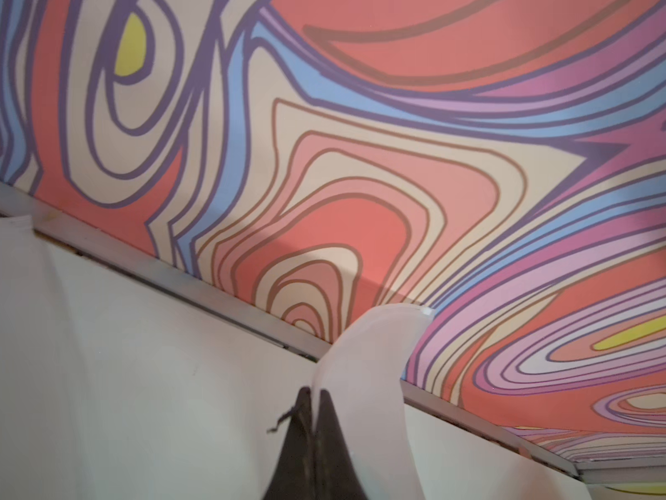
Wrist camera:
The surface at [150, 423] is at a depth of 16.6 cm.
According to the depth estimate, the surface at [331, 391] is 8.8 cm from the camera.
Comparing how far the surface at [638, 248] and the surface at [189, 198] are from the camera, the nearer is the surface at [189, 198].
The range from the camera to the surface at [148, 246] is 22.1 cm.
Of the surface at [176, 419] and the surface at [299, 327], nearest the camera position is the surface at [176, 419].
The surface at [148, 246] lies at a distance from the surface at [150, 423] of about 12.4 cm.
